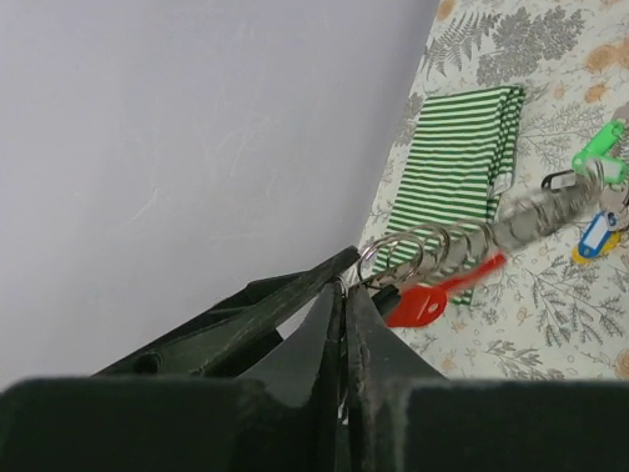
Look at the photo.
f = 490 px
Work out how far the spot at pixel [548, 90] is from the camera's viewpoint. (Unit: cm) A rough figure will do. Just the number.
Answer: 53
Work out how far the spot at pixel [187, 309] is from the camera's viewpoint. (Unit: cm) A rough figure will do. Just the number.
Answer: 77
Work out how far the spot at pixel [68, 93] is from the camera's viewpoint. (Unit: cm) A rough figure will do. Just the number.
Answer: 65
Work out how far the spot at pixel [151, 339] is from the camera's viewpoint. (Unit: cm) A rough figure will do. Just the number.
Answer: 76
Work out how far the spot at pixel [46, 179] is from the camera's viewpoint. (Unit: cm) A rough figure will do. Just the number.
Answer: 66
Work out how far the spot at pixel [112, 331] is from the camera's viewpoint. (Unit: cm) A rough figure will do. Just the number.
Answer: 73
